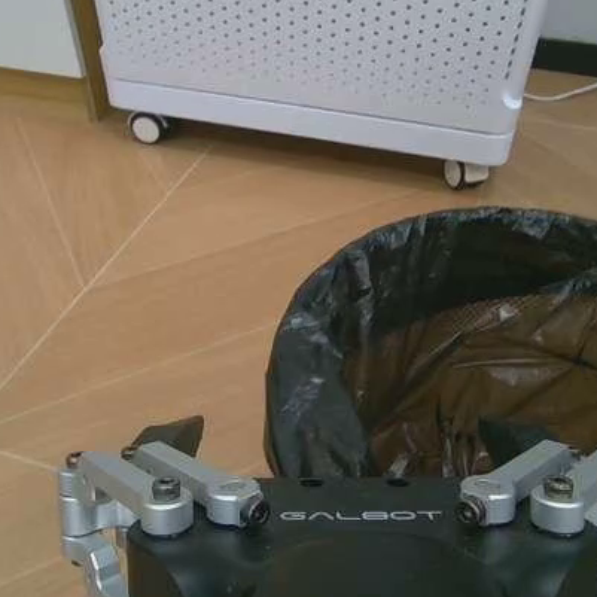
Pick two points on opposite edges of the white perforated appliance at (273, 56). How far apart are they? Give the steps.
True span: about 55.3 cm
Endpoints: (103, 56), (532, 56)
Span in the image = 532 - 103 = 429 px
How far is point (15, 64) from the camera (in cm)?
87.5
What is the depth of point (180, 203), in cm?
76.6
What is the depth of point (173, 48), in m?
0.758
